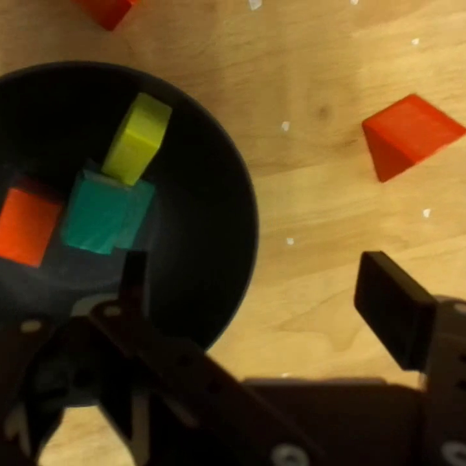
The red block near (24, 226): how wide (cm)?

The red block near (24, 226) has a width of 2.6cm.

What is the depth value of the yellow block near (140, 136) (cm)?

From where the picture was taken, the yellow block near (140, 136) is about 21.6cm away.

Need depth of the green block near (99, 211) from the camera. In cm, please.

Along the camera's viewing axis, the green block near (99, 211) is 22.0cm out.

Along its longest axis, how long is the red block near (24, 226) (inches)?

The longest measurement of the red block near (24, 226) is around 1.6in.

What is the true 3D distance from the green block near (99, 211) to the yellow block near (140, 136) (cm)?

Between the green block near (99, 211) and the yellow block near (140, 136), the distance is 3.9cm.

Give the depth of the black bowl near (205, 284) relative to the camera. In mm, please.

The black bowl near (205, 284) has a depth from the camera of 272mm.

